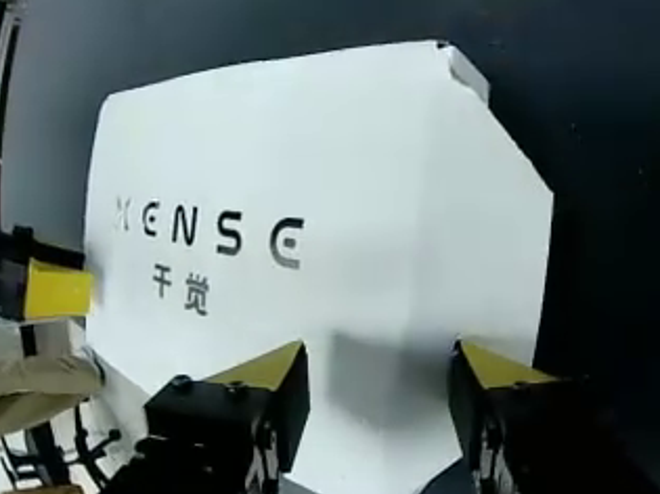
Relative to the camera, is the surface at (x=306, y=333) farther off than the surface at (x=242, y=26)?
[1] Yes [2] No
[2]
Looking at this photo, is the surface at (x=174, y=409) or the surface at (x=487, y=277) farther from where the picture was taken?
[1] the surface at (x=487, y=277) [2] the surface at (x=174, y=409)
[1]
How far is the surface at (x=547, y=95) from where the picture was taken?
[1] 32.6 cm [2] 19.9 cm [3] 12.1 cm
[3]
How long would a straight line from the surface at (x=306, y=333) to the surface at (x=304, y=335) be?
0.1 cm
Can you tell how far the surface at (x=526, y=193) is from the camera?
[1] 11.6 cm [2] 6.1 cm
[1]
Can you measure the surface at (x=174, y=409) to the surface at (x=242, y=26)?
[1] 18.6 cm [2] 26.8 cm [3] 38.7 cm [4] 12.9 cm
[1]
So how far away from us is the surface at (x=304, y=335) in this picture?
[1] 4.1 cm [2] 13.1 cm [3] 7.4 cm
[2]
